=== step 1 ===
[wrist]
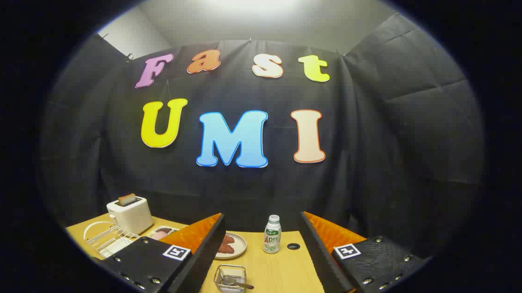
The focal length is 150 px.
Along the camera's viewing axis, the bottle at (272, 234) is 16.4in out.
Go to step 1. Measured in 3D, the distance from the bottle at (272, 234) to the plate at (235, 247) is 7.2in.
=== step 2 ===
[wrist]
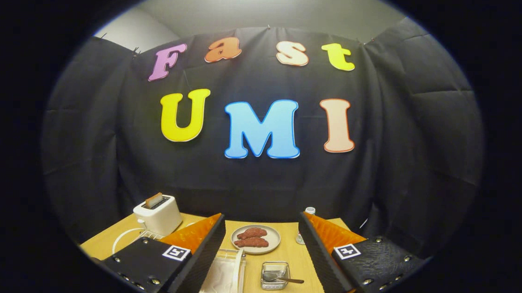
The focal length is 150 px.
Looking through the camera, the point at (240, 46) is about 26.5in away.
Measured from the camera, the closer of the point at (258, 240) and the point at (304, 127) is the point at (258, 240).
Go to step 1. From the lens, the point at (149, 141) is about 26.0in away.
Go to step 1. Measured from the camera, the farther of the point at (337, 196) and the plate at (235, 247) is the point at (337, 196).
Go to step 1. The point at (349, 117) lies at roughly 28.4in from the camera.
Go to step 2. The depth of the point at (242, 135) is 26.3in.
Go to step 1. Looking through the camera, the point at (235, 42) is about 30.5in away.
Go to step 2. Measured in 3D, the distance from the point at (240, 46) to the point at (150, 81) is 23.8in.
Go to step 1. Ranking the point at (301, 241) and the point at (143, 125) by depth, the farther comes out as the point at (143, 125).
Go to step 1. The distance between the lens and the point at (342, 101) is 29.2in.
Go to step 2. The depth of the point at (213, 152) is 26.6in.
